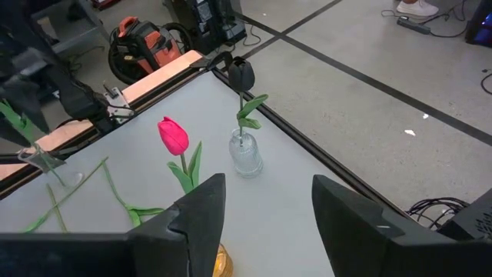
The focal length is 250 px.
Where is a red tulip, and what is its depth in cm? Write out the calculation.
Position in the image: (173, 134)
Endpoints: (158, 122), (185, 149)
Size in pixels = sqrt((185 - 158)^2 + (149 - 122)^2) = 38 px
True size: about 4.5 cm
Depth = focal length * true size / size in pixels = 250 * 4.5 / 38 = 29.6 cm
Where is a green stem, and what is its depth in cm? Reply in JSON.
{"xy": [181, 156], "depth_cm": 30.5}
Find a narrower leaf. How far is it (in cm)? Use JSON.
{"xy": [177, 173], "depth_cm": 30.4}
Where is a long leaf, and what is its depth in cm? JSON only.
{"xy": [194, 168], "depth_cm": 31.1}
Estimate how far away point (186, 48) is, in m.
2.20
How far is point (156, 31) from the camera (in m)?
1.85
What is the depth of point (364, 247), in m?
0.07
